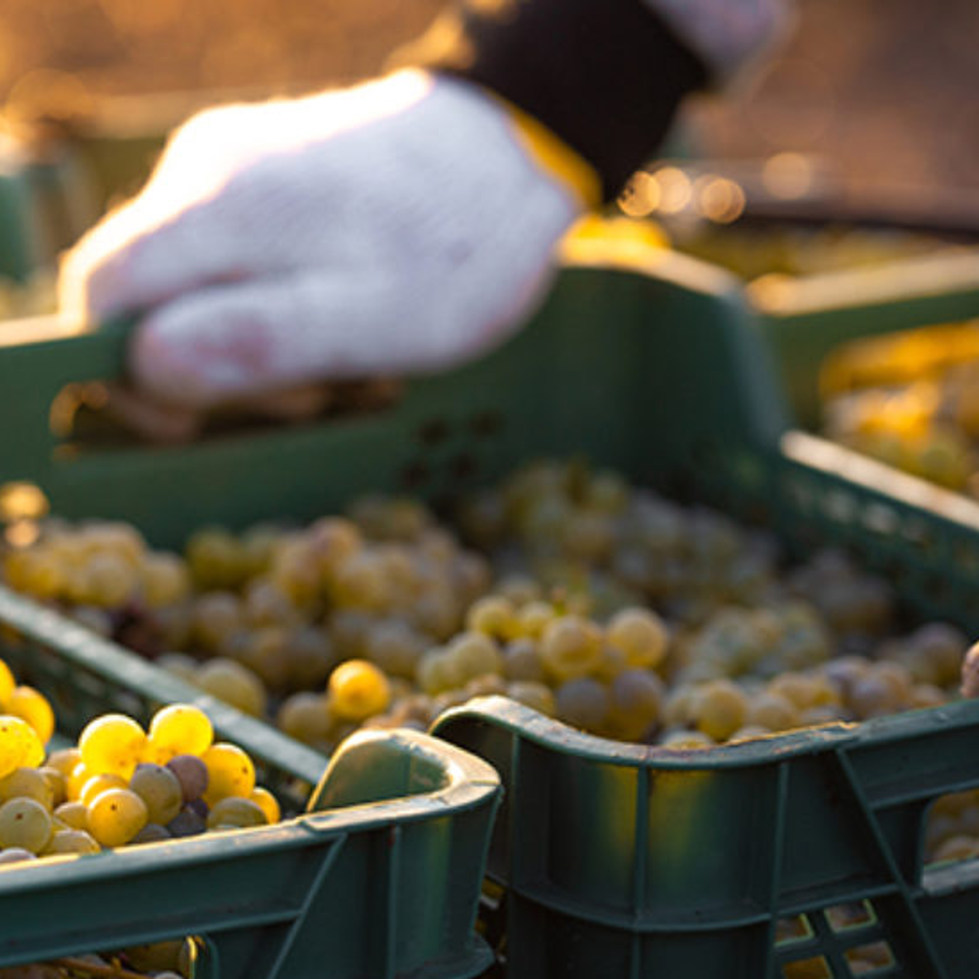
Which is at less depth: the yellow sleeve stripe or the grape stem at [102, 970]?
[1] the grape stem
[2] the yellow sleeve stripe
[1]
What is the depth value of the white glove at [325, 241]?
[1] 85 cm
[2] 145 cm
[1]
